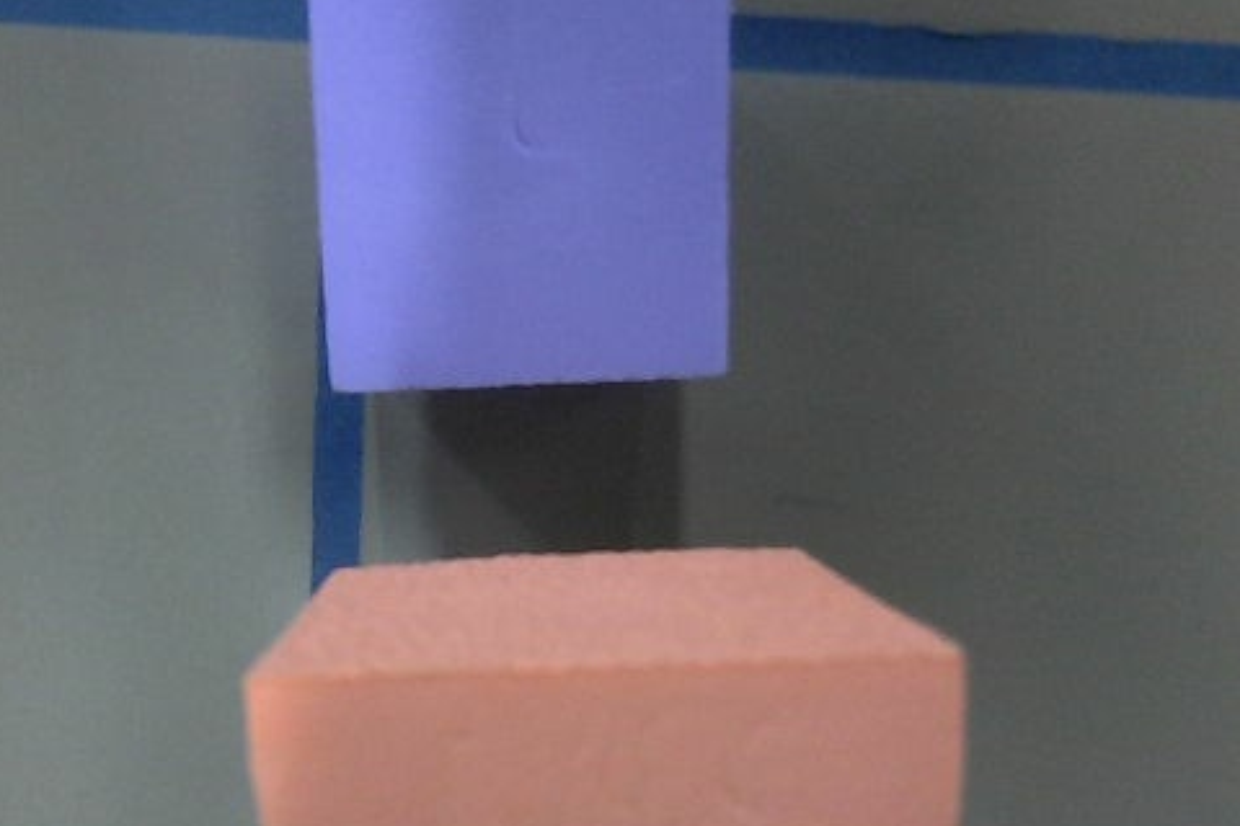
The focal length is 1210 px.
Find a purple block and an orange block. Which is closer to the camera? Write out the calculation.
Purple block: at (520, 91), depth ~ 16.8 cm
Orange block: at (613, 814), depth ~ 10.0 cm
Compare the depths: 10.0 < 16.8
Answer: orange block
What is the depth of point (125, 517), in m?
0.246
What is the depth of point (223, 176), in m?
0.233
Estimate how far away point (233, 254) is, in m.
0.236
